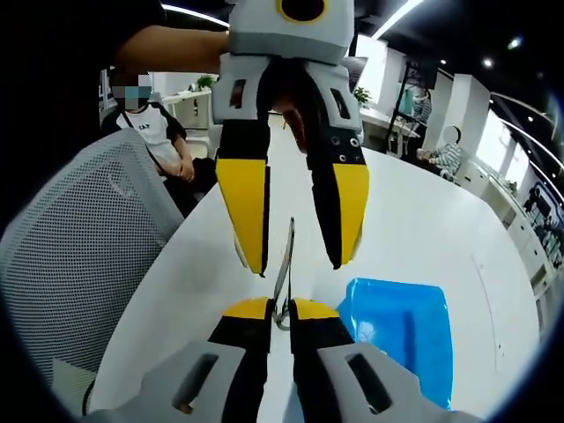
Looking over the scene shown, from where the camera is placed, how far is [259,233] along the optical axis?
2.86 inches

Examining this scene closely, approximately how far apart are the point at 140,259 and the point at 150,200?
0.263 feet

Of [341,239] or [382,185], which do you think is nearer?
[341,239]

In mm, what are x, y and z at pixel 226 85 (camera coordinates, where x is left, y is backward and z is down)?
(31, -80, -70)

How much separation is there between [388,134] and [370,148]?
0.87 metres

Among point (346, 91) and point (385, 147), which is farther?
point (385, 147)

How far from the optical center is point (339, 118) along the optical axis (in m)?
0.09

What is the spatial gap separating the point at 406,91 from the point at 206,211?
6.294ft

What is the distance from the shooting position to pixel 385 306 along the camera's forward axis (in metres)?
0.16

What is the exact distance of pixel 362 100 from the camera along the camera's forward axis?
2.31 m

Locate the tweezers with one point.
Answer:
(287, 260)

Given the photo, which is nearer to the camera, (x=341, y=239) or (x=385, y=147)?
(x=341, y=239)

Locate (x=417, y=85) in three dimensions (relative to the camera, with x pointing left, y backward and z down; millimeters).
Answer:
(-1220, -1043, -1179)

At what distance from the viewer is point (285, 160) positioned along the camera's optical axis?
424 millimetres

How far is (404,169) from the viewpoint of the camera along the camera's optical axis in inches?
20.45

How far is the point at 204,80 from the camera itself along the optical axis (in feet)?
8.47

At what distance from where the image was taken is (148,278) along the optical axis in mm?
167
